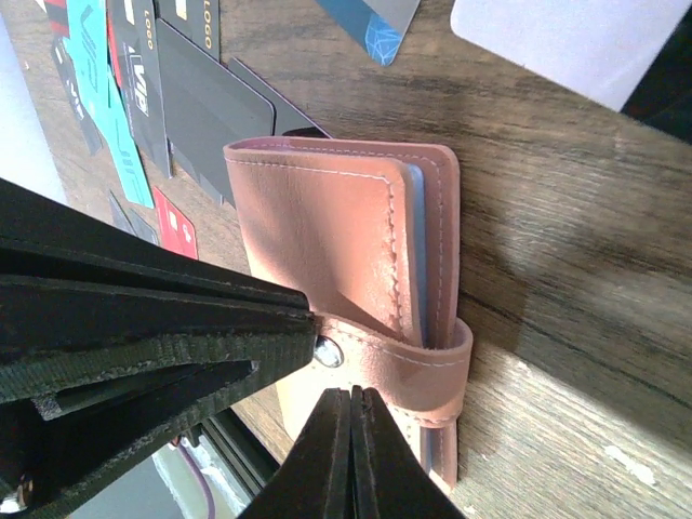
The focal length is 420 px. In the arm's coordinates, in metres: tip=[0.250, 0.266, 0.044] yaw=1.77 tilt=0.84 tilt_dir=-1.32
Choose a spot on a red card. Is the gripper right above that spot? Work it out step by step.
Red card: pixel (178, 238)
Where the gripper would land: (440, 350)
Gap right in the picture ≈ -0.186 m
Gap up in the picture ≈ -0.029 m (measured in the arm's xy plane; from this camera angle, the point appears above the landing spot)
Picture right, in the arm's axes = (cos(yaw), sin(yaw)) = (cos(1.77), sin(1.77)) = (-0.198, 0.980)
Picture up, in the arm's axes = (-sin(yaw), cos(yaw)) = (-0.980, -0.198)
Move = gap right × picture right + gap up × picture up = -0.186 × (-0.198, 0.980) + (-0.029) × (-0.980, -0.198) = (0.065, -0.177) m
New position = tip + move = (0.250, 0.266) + (0.065, -0.177) = (0.315, 0.089) m
Distance to move = √(0.065² + (-0.177)²) = 0.189 m
Lined up (within 0.02 m)? 0.189 ≥ 0.02, so no
